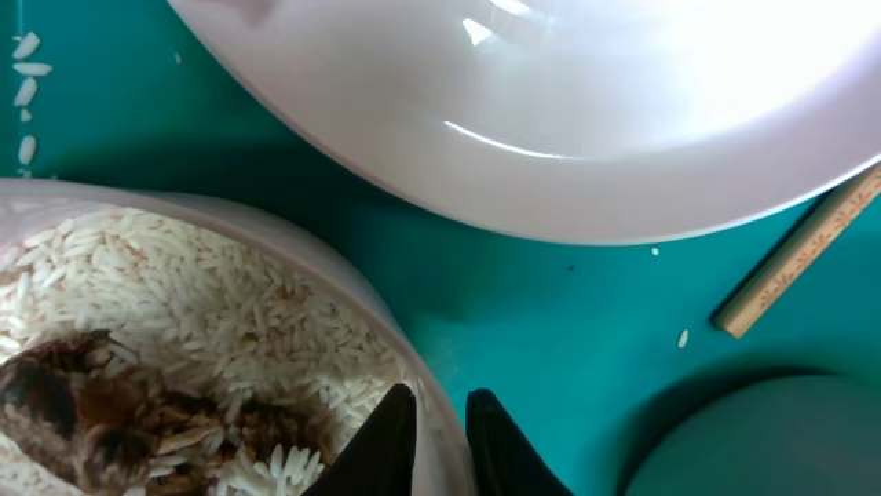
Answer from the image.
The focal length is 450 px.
Q: What's the left-right and up-down distance between where the gripper is pointing and the white bowl seen at <37, 201>? In millimetres, please.
A: Left: 81 mm, up: 41 mm
Q: how far r the fingers from the plate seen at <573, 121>
In millimetres, please.
A: 69 mm
Q: How far ahead of the fingertips, in the direction they point, is the white bowl seen at <37, 201>? In millimetres, please.
A: 14 mm
